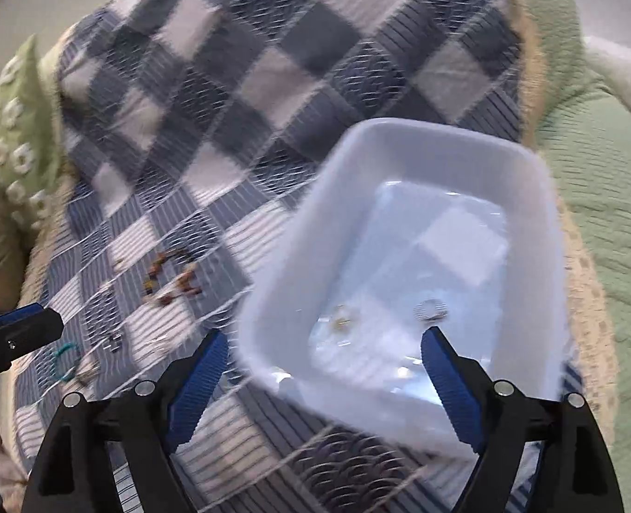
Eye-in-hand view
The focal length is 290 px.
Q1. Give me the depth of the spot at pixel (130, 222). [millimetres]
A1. It's 363 mm away.

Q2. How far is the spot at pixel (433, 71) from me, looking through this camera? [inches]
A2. Maybe 9.7 in.

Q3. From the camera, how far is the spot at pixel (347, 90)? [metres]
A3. Roughly 0.272 m.

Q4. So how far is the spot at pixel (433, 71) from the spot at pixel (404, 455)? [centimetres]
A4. Close to 36.2 cm.

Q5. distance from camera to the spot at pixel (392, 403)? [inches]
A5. The camera is 7.6 in from the spot at pixel (392, 403).

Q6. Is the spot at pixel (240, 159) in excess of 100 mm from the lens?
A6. Yes.

